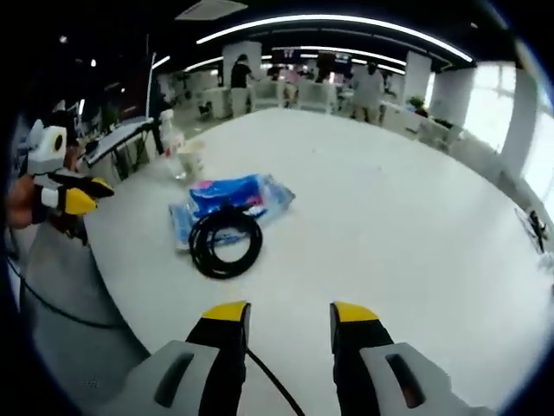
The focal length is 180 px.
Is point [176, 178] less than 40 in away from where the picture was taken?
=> yes
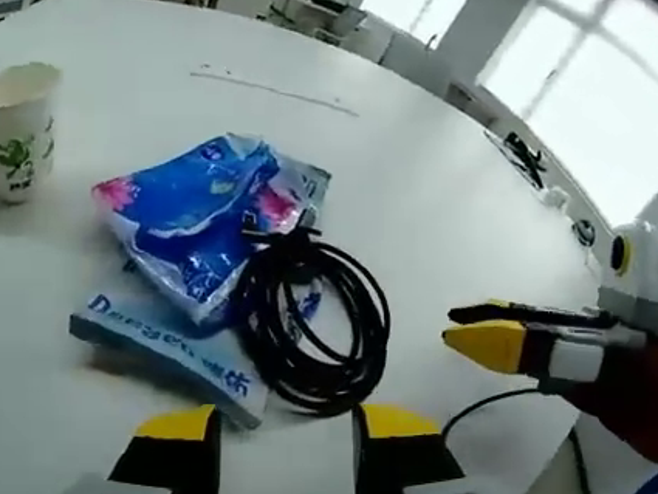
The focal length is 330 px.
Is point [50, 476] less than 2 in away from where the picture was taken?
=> no
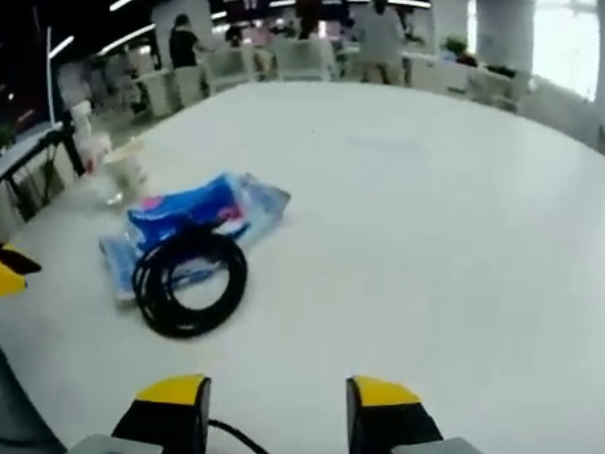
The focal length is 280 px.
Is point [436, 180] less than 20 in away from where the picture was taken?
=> yes
